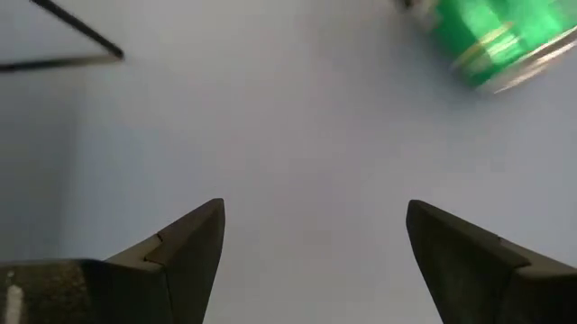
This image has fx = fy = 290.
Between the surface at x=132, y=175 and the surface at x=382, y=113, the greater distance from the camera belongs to the surface at x=132, y=175.
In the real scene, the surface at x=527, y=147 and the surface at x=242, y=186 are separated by 21.5 centimetres, point to point.
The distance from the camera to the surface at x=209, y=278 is 9.0 centimetres.
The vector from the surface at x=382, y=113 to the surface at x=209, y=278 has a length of 19.1 centimetres.
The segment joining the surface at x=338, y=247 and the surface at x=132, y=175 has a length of 19.8 centimetres.
